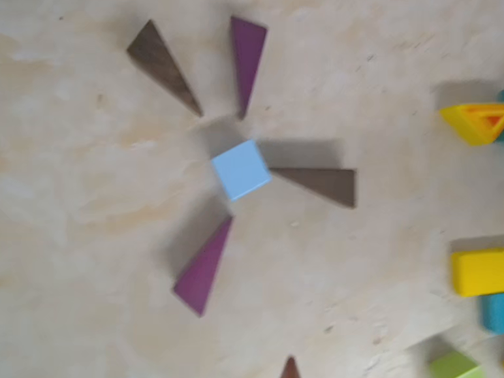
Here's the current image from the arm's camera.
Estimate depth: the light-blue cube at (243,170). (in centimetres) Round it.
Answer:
About 29 cm.
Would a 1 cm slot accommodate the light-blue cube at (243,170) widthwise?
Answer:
No.
